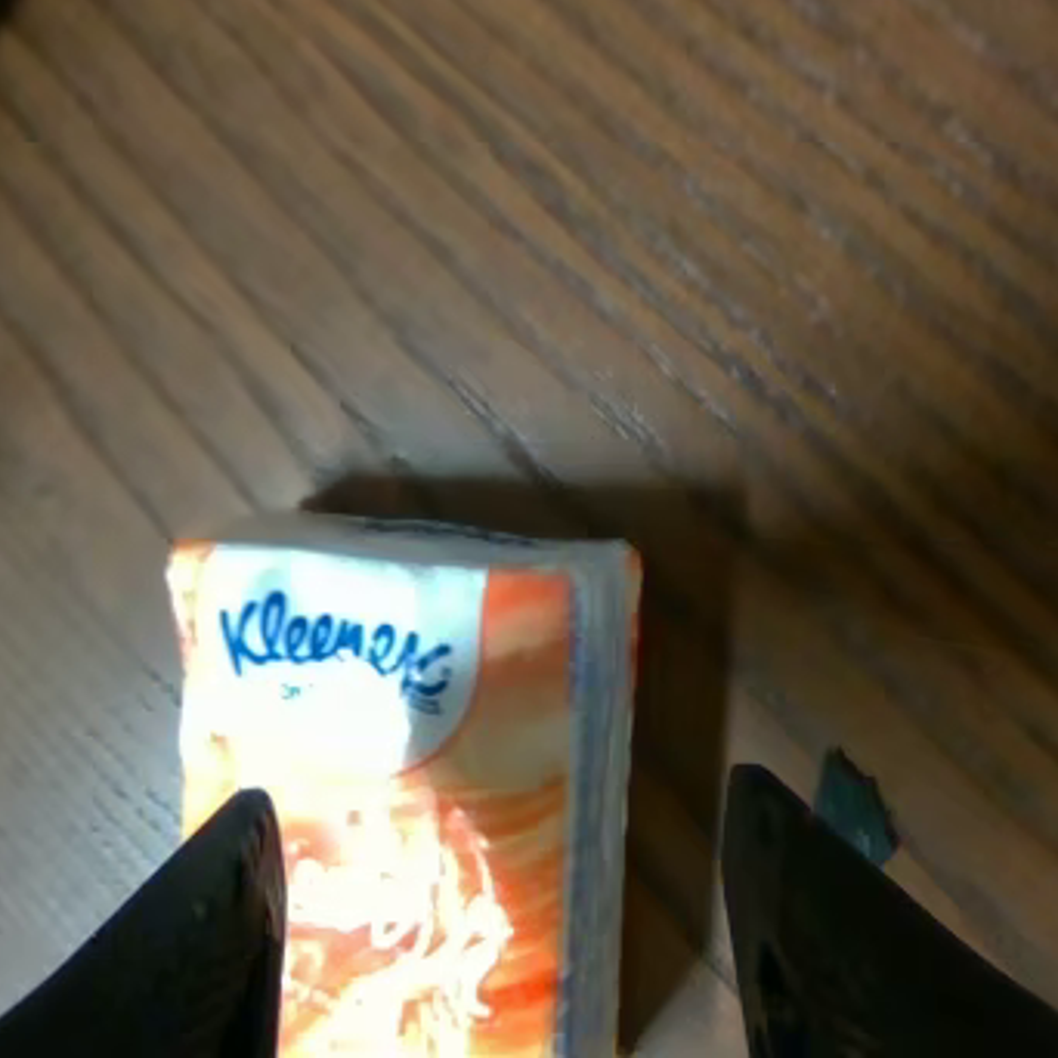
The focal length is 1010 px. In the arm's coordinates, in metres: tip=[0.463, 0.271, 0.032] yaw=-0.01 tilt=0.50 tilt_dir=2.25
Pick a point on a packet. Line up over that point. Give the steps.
Packet: at (409, 651)
Going straight down, the gripper lands at: (511, 825)
Offset right in the picture ~ -0.010 m
Offset up in the picture ~ 0.018 m
Picture right, in the arm's axes = (cos(yaw), sin(yaw)) = (cos(-0.01), sin(-0.01)) = (1.000, -0.010)
Picture up, in the arm's axes = (-sin(yaw), cos(yaw)) = (0.010, 1.000)
Move = offset right * picture right + offset up * picture up = -0.010 * (1.000, -0.010) + 0.018 * (0.010, 1.000) = (-0.010, 0.018) m
New position = tip + move = (0.463, 0.271) + (-0.010, 0.018) = (0.453, 0.289) m
Distance to move = sqrt((-0.010)**2 + 0.018**2) = 0.021 m
Lined up to begin with (within 0.02 m)? 0.021 >= 0.02, so no
